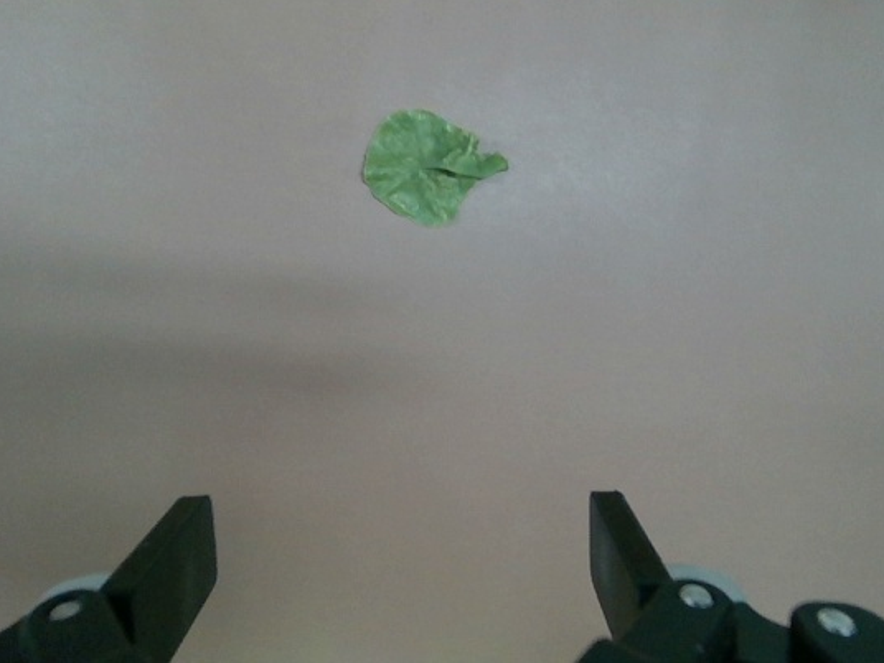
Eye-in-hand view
Width-wise, the leaf comes in at 10.5cm.
From the look of it, the leaf is 62.1cm from the camera.
